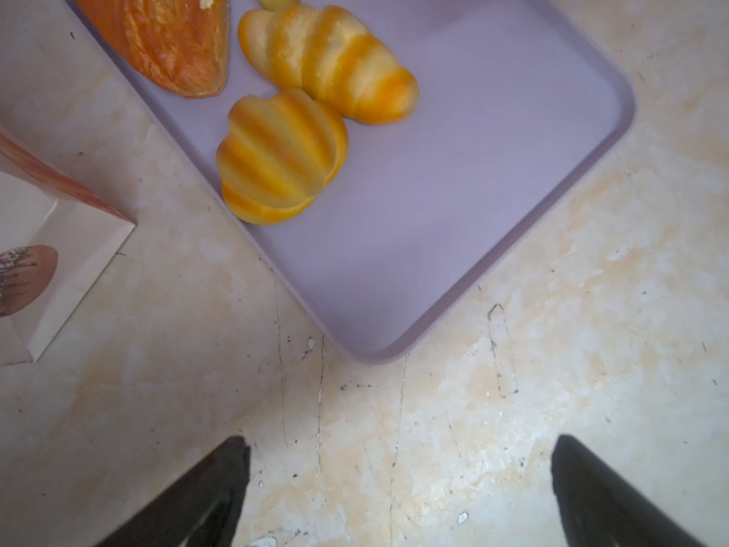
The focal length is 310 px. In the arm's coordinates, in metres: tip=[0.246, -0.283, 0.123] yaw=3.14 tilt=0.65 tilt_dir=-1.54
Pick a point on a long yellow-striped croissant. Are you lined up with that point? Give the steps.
Long yellow-striped croissant: pixel (310, 49)
Where the gripper would land if it went straight down: (400, 392)
Offset right in the picture ≈ -0.056 m
Offset up in the picture ≈ 0.205 m
Picture right, in the arm's axes = (cos(yaw), sin(yaw)) = (cos(3.14), sin(3.14)) = (-1.000, 0.002)
Picture up, in the arm's axes = (-sin(yaw), cos(yaw)) = (-0.002, -1.000)
Move = offset right × picture right + offset up × picture up = -0.056 × (-1.000, 0.002) + 0.205 × (-0.002, -1.000) = (0.056, -0.205) m
Target = tip + move = (0.246, -0.283) + (0.056, -0.205) = (0.302, -0.488) m
Length of the move = √(0.056² + (-0.205)²) = 0.213 m
Lined up (within 0.02 m)? 0.213 ≥ 0.02, so no
